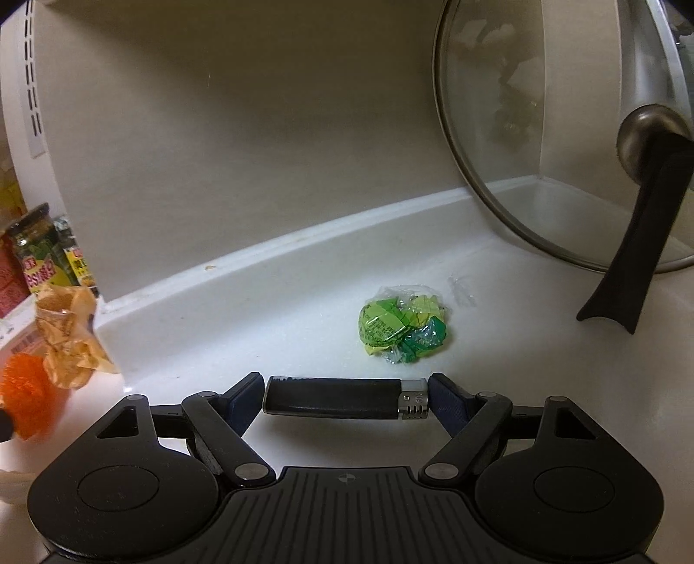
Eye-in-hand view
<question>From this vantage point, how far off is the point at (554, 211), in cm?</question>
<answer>By my estimate, the point at (554, 211) is 30.4 cm from the camera.</answer>
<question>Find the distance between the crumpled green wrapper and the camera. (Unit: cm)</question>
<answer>The depth of the crumpled green wrapper is 17.7 cm.</answer>
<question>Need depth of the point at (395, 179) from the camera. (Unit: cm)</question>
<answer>Seen from the camera, the point at (395, 179) lies at a depth of 23.6 cm.</answer>
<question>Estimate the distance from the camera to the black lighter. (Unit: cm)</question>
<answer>The range from the camera to the black lighter is 13.4 cm.</answer>
